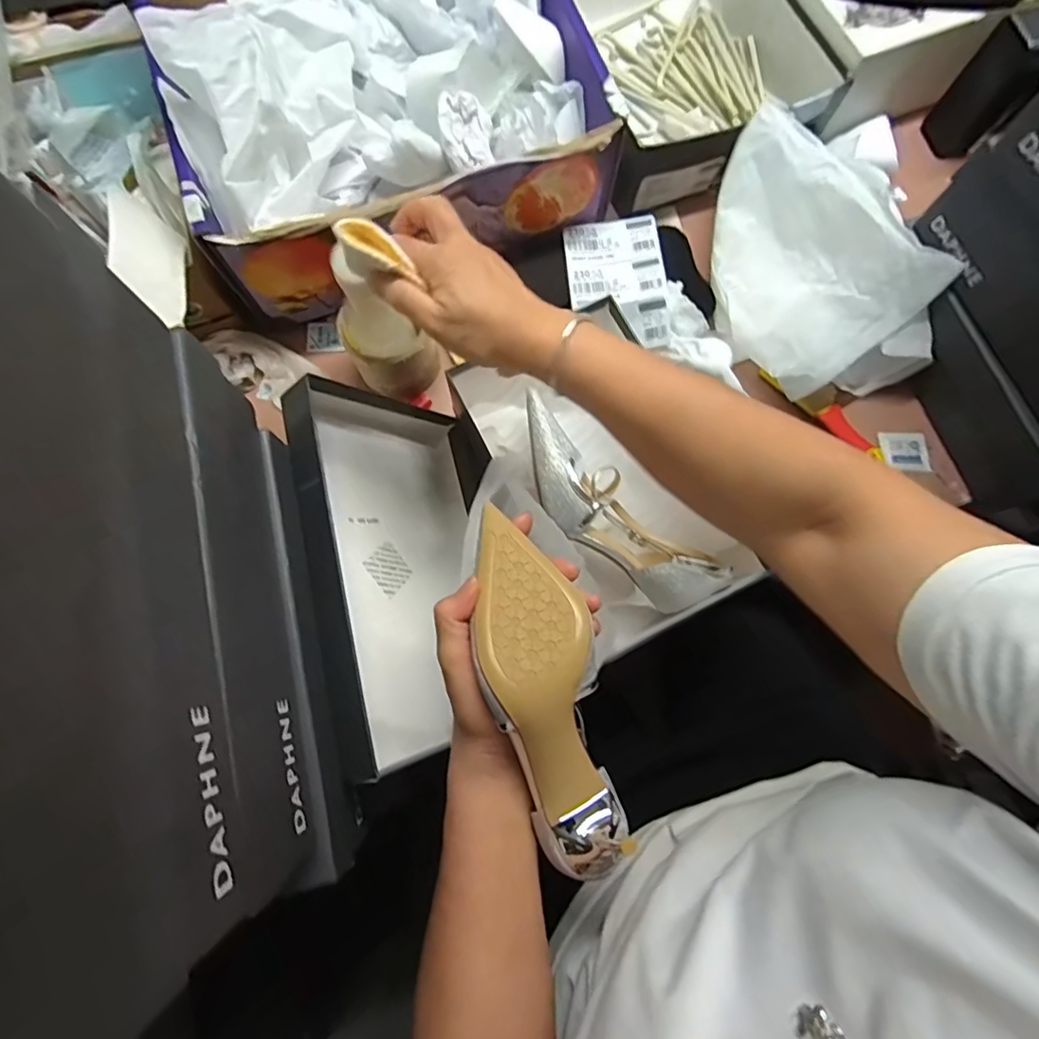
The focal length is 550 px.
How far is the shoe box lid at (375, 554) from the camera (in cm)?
48.0
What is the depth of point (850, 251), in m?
0.52
